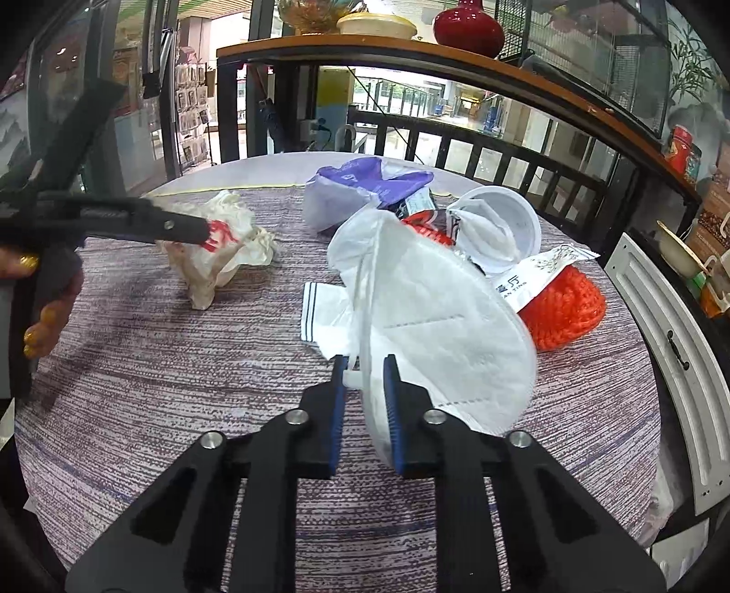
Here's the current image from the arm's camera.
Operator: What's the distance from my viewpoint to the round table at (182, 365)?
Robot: ~0.155 m
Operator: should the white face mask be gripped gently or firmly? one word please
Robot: gently
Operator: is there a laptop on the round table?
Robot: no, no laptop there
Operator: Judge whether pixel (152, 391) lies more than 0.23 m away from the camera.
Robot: no
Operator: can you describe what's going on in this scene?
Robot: a gripper with two dark jaws is holding or reaching for a white face mask over a round table with a streaky grey-purple surface. crumpled bags, a clear plastic cup, a paper packet and some red netted material are scattered on the table, and a hand with yellow nails is holding another dark gripper on the left. behind it there's a raised wooden shelf with a red vase, plus a dark railing and a bright indoor hall.
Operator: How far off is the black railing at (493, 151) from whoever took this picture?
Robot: ~1.035 m
